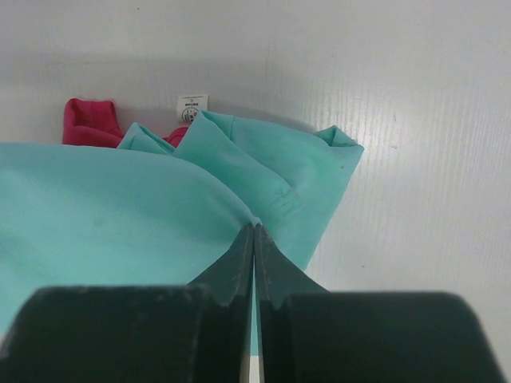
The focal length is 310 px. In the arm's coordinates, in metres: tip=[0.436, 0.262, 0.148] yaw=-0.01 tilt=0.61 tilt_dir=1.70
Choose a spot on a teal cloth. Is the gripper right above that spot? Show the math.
Teal cloth: pixel (146, 213)
Spot straight below the gripper: (262, 200)
Error right in the image ≈ -0.059 m
Error up in the image ≈ 0.003 m
Image right, in the arm's axes = (cos(yaw), sin(yaw)) = (cos(-0.01), sin(-0.01)) = (1.000, -0.010)
Image up, in the arm's axes = (-sin(yaw), cos(yaw)) = (0.010, 1.000)
Move = error right × image right + error up × image up = -0.059 × (1.000, -0.010) + 0.003 × (0.010, 1.000) = (-0.059, 0.004) m
New position = tip + move = (0.436, 0.262) + (-0.059, 0.004) = (0.377, 0.266) m
Length of the move = √((-0.059)² + 0.004²) = 0.059 m
Lined up (within 0.02 m)? 0.059 ≥ 0.02, so no
